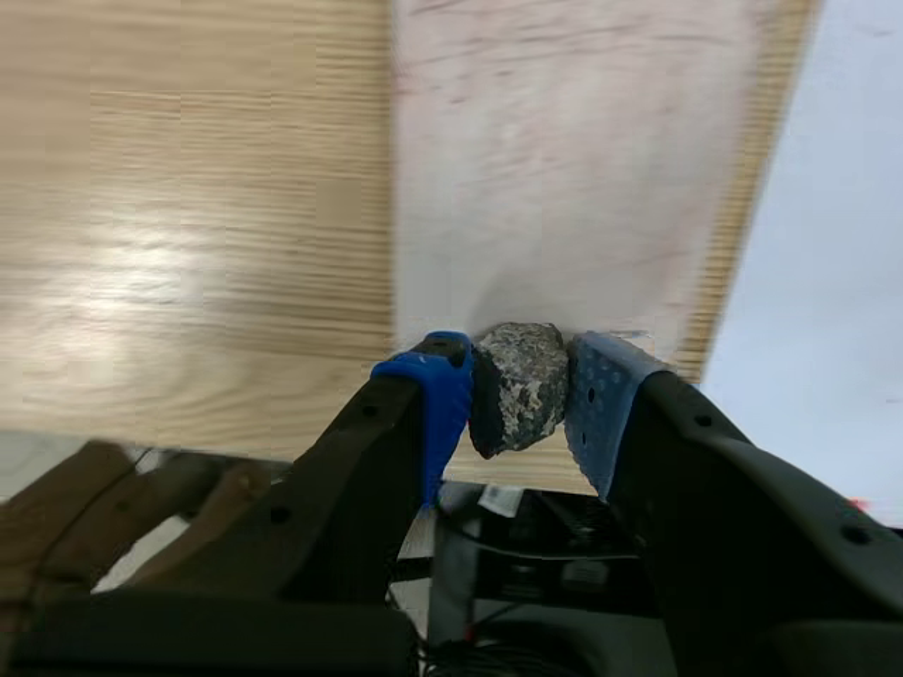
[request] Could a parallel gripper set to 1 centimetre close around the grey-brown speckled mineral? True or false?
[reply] False
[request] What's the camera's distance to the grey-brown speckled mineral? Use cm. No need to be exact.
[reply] 15 centimetres
